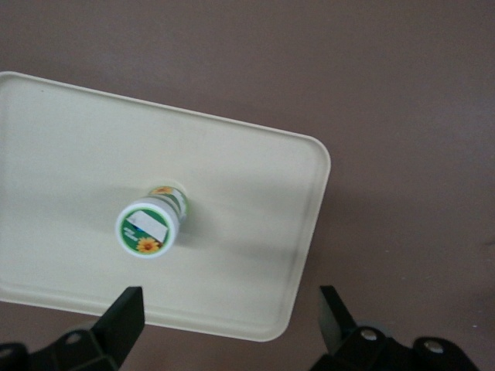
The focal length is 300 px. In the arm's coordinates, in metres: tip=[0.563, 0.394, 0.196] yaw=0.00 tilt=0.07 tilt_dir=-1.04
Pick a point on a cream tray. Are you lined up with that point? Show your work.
Cream tray: pixel (255, 233)
Going straight down, the gripper lands at: (237, 198)
Offset right in the image ≈ 0.021 m
Offset up in the image ≈ -0.044 m
Image right, in the arm's axes = (cos(yaw), sin(yaw)) = (cos(0.00), sin(0.00)) = (1.000, 0.000)
Image up, in the arm's axes = (-sin(yaw), cos(yaw)) = (0.000, 1.000)
Move = offset right * image right + offset up * image up = 0.021 * (1.000, 0.000) + (-0.044) * (0.000, 1.000) = (0.021, -0.044) m
Target = tip + move = (0.563, 0.394) + (0.021, -0.044) = (0.584, 0.350) m
Length of the move = sqrt(0.021^2 + (-0.044)^2) = 0.049 m
Lined up (within 0.02 m)? 0.049 >= 0.02, so no
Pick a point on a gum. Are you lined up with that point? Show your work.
Gum: pixel (148, 224)
Going straight down, the gripper lands at: (237, 198)
Offset right in the image ≈ -0.076 m
Offset up in the image ≈ 0.001 m
Image right, in the arm's axes = (cos(yaw), sin(yaw)) = (cos(0.00), sin(0.00)) = (1.000, 0.000)
Image up, in the arm's axes = (-sin(yaw), cos(yaw)) = (0.000, 1.000)
Move = offset right * image right + offset up * image up = -0.076 * (1.000, 0.000) + 0.001 * (0.000, 1.000) = (-0.076, 0.001) m
Target = tip + move = (0.563, 0.394) + (-0.076, 0.001) = (0.487, 0.395) m
Length of the move = sqrt((-0.076)^2 + 0.001^2) = 0.076 m
Lined up (within 0.02 m)? 0.076 >= 0.02, so no
